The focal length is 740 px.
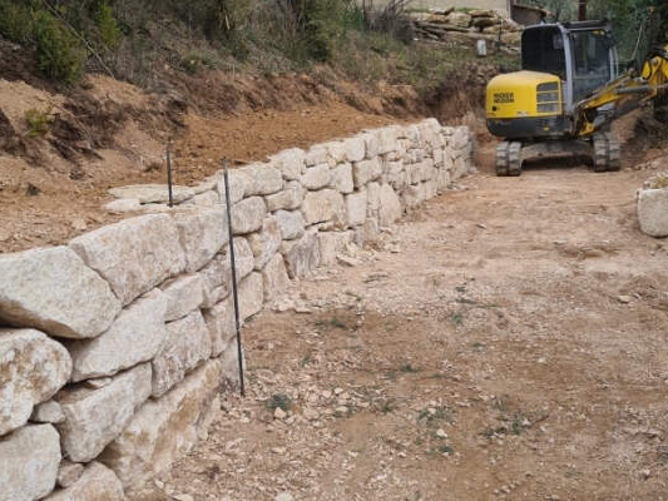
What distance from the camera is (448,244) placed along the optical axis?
8.90 metres

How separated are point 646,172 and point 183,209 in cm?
1059

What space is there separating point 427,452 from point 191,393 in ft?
4.67

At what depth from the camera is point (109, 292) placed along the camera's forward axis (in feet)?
11.0

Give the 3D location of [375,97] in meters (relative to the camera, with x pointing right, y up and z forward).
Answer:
(0.79, 2.92, 14.13)

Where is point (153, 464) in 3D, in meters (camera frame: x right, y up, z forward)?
(-0.93, -1.10, 3.77)

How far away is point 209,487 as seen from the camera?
388 cm

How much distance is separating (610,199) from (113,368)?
909 cm

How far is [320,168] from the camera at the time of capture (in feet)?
24.5

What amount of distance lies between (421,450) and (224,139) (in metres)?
4.12

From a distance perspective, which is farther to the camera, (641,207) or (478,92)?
(478,92)

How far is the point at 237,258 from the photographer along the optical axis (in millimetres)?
5385

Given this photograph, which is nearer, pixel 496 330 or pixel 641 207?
pixel 496 330

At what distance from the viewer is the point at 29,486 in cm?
283

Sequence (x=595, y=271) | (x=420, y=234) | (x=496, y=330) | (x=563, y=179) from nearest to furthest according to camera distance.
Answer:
1. (x=496, y=330)
2. (x=595, y=271)
3. (x=420, y=234)
4. (x=563, y=179)

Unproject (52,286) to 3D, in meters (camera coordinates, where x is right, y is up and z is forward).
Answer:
(-1.15, -0.15, 2.97)

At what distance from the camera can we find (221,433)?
4.40 metres

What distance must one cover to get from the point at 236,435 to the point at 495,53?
18.5m

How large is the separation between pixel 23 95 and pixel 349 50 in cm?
969

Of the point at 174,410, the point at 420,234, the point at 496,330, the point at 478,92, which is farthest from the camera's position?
the point at 478,92

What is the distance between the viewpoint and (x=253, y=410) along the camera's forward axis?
4.68m

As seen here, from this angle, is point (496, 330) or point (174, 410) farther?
point (496, 330)

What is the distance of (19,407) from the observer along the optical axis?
2759 millimetres
